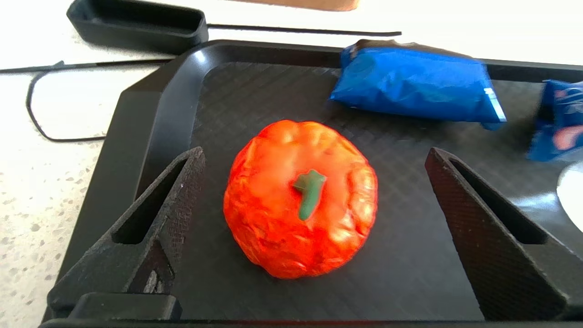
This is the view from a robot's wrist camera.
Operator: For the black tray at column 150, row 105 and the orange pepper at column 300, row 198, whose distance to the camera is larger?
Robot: the black tray
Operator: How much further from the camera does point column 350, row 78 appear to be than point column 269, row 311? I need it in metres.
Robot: ~0.040 m
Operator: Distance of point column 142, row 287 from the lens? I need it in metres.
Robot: ~0.069 m
